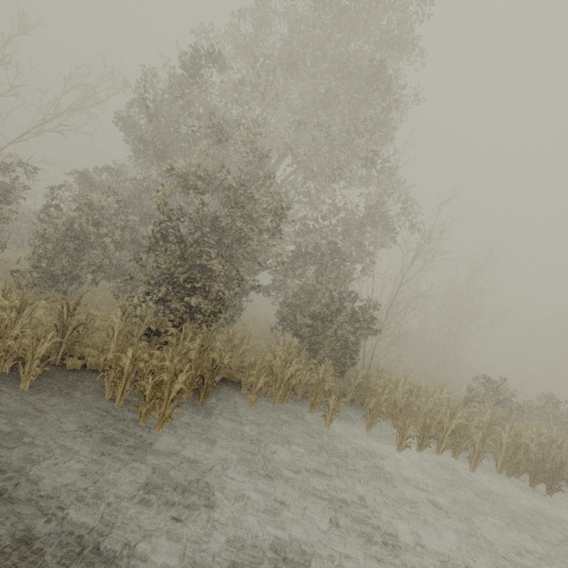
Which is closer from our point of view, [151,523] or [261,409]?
[151,523]

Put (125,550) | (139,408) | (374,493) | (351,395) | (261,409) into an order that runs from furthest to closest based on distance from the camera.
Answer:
(351,395) > (261,409) > (374,493) > (139,408) > (125,550)

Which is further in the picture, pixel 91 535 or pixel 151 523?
pixel 151 523

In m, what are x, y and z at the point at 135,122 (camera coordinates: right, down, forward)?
(-6.70, -7.26, 12.80)

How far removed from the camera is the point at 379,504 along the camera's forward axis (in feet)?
20.6

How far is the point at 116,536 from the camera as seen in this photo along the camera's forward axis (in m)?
3.85

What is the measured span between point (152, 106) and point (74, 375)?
880cm

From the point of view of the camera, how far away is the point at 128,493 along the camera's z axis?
178 inches

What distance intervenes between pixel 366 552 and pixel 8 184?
15746mm

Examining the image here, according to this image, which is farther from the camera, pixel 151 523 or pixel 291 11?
pixel 291 11

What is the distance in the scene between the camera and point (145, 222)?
13.3 m

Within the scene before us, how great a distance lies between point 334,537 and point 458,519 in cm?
376

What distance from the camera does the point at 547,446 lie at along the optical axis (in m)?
10.3

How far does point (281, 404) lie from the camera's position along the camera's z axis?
952 centimetres

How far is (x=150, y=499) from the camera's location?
4562 mm

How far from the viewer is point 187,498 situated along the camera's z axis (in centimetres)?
481

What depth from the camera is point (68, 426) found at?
547 cm

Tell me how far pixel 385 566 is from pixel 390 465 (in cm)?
354

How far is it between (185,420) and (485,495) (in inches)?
343

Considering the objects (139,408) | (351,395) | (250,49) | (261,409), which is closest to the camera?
(139,408)

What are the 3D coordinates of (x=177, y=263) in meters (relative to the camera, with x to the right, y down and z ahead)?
(-3.22, -0.63, 8.61)

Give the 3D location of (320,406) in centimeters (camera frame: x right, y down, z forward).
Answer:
(129, 427, 994)
